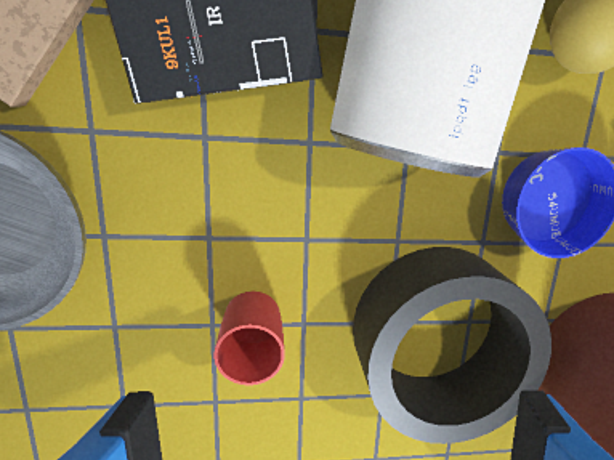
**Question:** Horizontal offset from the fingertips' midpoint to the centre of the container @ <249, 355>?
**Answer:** 51mm

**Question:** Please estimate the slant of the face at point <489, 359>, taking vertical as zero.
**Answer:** 0°

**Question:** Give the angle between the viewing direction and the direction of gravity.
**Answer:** 16°

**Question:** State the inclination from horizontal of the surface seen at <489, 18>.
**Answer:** 8°

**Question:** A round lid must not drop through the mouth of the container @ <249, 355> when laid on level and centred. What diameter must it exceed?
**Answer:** 30mm

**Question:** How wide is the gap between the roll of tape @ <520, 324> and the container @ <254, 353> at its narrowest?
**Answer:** 42mm

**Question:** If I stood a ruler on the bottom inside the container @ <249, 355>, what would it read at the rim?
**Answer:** 38mm

